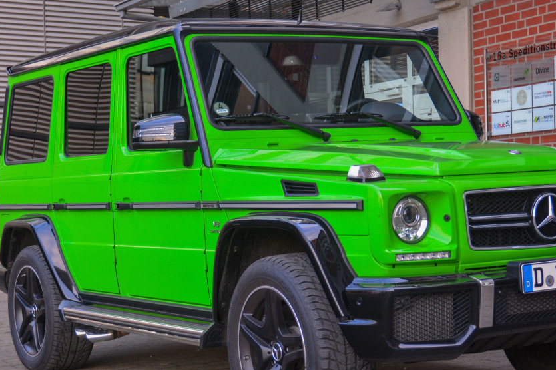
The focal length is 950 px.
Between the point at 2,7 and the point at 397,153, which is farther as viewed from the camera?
the point at 2,7

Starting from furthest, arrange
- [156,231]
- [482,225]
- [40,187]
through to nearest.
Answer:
[40,187] > [156,231] > [482,225]

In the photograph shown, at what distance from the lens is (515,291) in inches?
156

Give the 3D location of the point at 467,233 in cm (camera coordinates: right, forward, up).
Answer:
(79, 396, -20)

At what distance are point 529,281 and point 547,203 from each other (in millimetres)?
419

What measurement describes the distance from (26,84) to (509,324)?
434 cm

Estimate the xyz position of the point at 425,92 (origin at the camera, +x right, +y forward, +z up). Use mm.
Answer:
(885, 5680, 553)

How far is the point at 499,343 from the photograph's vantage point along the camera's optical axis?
4157 mm

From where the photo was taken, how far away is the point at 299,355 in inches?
164

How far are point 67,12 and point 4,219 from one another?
9335mm

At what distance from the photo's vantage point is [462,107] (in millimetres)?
5699

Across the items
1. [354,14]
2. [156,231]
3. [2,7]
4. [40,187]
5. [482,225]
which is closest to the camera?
[482,225]

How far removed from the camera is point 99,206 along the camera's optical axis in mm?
5849

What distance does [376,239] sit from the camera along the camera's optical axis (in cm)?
384

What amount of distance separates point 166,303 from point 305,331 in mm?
1488

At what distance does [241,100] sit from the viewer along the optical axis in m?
5.11

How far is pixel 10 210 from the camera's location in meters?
7.08

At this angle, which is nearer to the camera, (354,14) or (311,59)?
(311,59)

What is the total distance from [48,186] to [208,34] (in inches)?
74.0

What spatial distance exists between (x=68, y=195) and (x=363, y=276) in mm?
2878

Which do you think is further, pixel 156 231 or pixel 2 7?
pixel 2 7

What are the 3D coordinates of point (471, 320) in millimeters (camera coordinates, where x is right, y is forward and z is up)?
(792, 3863, -556)

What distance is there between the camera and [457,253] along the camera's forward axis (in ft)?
12.9
